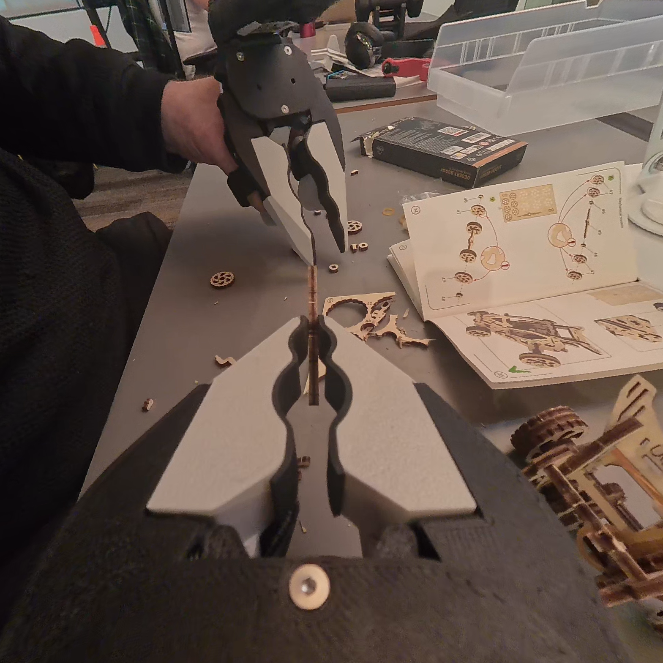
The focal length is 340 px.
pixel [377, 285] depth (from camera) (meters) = 0.29
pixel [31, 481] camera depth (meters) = 0.17
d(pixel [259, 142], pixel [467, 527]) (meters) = 0.28
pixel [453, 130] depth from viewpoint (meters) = 0.46
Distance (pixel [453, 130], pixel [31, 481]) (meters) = 0.54
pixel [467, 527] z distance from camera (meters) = 0.06
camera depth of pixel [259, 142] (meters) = 0.26
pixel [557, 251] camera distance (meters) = 0.26
